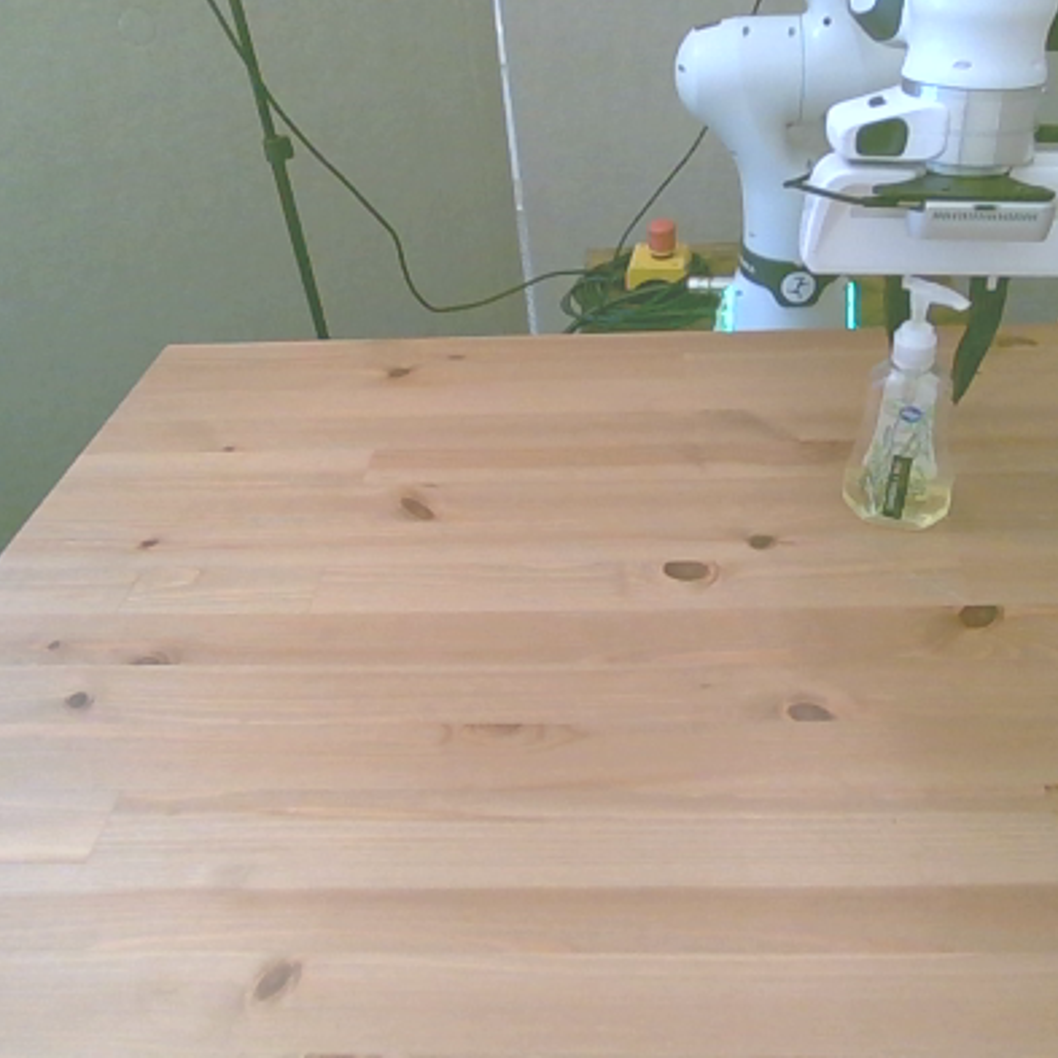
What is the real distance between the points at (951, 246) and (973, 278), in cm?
4.1
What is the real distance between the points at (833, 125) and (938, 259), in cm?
11.3
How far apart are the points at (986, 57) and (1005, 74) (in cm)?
1.5
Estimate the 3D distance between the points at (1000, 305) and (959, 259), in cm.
4.8
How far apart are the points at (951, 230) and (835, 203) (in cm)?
7.7
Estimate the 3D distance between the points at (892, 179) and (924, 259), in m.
0.06
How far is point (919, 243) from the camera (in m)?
0.69
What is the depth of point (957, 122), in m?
0.63
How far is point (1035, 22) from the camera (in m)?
0.61
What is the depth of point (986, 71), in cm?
61.6
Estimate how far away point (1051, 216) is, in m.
0.68
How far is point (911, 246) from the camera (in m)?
0.69
